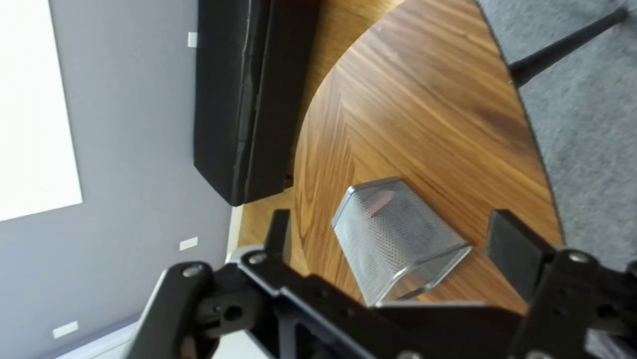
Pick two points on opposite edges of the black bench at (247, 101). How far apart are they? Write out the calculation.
Actual size ≈ 59.5 cm
Edge pixels: (195, 99), (300, 104)
Apparent size = √((300 − 195)² + (104 − 99)²) = 105 px
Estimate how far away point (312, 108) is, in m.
0.51
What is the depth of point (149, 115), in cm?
195.8
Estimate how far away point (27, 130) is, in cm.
162.8
